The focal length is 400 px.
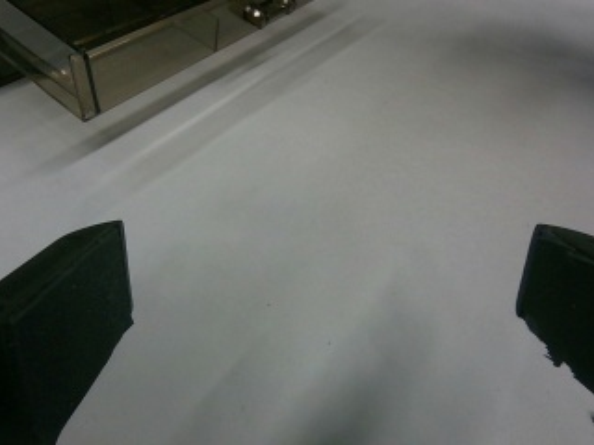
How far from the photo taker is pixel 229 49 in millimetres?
260

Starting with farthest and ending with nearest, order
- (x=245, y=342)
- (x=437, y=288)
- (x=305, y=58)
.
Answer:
1. (x=305, y=58)
2. (x=437, y=288)
3. (x=245, y=342)

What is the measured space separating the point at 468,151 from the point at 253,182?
0.404 feet

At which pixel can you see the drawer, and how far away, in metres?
(123, 47), 0.156 metres

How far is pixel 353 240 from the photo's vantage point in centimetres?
17.6

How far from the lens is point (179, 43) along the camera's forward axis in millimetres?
181

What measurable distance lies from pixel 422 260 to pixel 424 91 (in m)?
0.133

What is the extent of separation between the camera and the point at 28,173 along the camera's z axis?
0.575 feet

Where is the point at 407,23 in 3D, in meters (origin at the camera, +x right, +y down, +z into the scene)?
(0.087, -0.157, 0.318)

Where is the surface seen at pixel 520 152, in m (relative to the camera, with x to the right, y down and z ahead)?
(0.126, -0.039, 0.230)

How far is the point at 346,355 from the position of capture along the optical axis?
0.470 feet

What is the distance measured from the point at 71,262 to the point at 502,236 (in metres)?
0.181

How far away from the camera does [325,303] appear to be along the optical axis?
155 millimetres

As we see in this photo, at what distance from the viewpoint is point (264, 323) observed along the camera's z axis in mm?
146

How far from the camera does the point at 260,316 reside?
14.8 centimetres

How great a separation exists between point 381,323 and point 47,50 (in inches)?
6.57

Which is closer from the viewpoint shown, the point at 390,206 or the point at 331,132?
the point at 390,206

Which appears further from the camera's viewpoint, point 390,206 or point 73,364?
point 390,206
